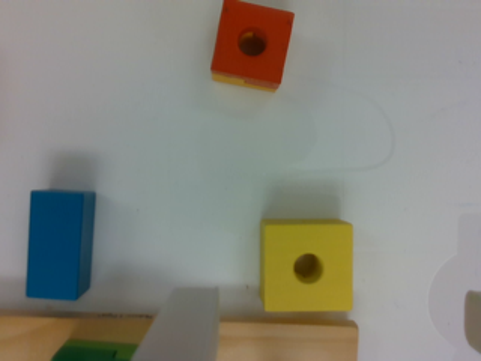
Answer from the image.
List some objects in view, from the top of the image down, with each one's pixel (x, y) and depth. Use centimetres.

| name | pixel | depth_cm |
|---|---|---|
| red block | [253, 41] | 27.1 |
| yellow block | [221, 78] | 27.7 |
| blue block | [60, 233] | 25.8 |
| yellow block | [305, 265] | 28.1 |
| wooden board | [21, 337] | 26.9 |

